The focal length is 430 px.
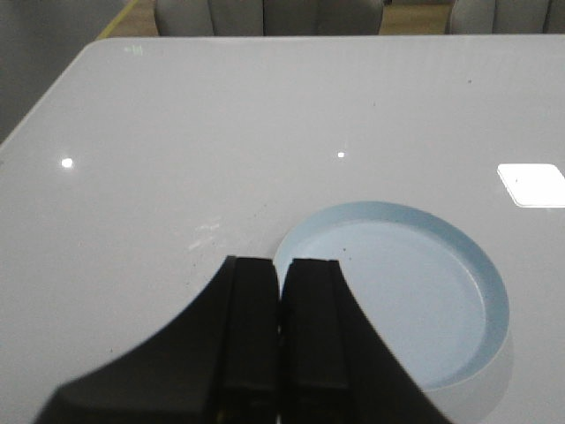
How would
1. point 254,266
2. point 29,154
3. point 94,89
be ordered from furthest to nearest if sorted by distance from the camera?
1. point 94,89
2. point 29,154
3. point 254,266

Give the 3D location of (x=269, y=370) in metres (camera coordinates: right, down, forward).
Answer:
(-0.002, 0.030, 0.074)

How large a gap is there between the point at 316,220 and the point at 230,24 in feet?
2.451

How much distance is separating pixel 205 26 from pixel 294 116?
0.517m

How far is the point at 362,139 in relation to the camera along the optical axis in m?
0.540

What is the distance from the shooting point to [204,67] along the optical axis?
0.702 metres

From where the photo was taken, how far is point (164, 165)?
0.501 metres

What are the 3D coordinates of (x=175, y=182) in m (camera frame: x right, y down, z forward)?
(-0.119, -0.011, 0.477)

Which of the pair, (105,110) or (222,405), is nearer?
(222,405)

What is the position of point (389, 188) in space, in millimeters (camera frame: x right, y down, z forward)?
(115, -4, 467)

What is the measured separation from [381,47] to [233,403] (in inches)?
30.13

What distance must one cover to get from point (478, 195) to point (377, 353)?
16.62 inches

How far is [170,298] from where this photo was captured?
36.1cm

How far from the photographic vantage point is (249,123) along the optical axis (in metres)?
0.571

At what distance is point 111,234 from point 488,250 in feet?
1.162

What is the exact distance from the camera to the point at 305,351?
78mm

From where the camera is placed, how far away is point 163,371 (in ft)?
0.225

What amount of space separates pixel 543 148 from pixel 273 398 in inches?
21.77

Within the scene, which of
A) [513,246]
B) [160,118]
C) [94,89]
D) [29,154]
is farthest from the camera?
[94,89]

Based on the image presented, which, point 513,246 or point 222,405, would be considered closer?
point 222,405

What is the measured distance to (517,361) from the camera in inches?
12.53

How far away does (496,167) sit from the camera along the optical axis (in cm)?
49.2

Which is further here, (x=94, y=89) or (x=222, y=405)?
(x=94, y=89)
